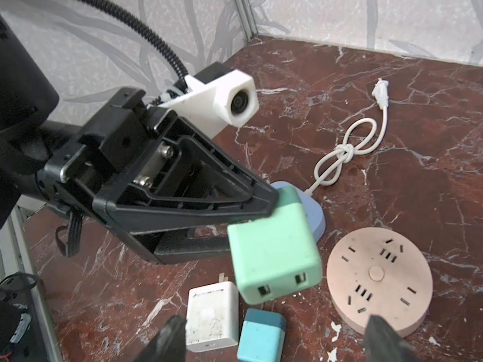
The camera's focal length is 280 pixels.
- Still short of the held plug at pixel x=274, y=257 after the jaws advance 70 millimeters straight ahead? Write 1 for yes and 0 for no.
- 0
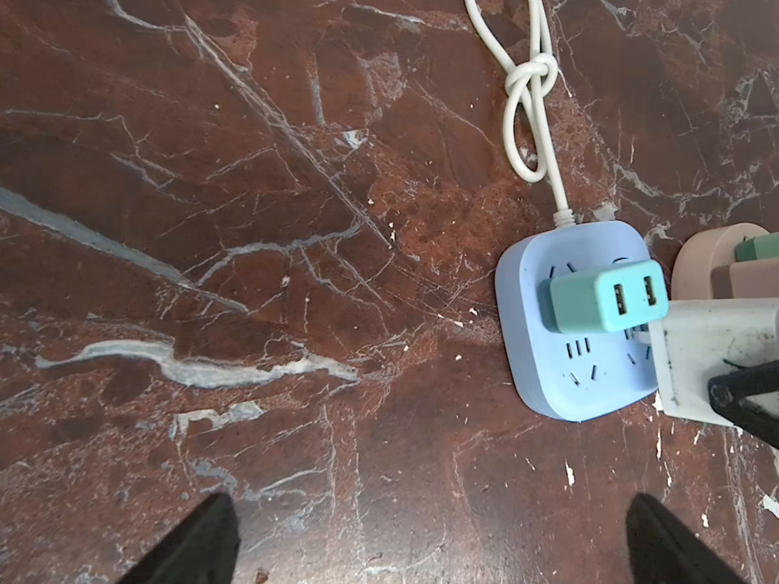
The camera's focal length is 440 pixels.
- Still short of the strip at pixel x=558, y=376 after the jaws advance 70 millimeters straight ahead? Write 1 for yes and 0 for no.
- 1
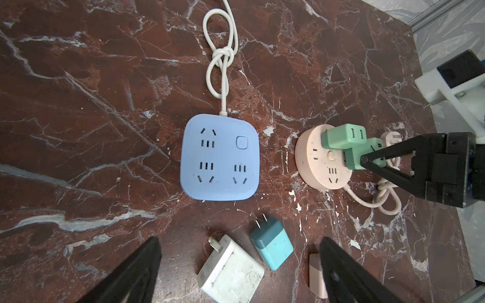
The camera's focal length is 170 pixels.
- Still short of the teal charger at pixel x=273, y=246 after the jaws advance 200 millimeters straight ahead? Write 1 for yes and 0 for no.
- 0
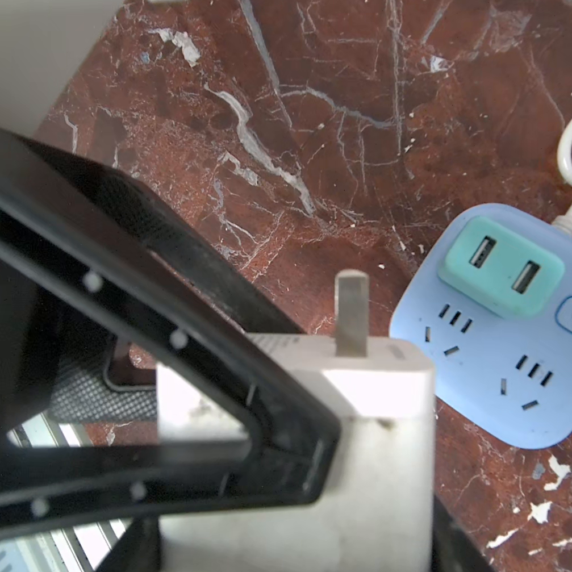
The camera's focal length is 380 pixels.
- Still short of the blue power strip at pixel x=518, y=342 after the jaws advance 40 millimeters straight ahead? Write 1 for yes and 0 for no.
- 1
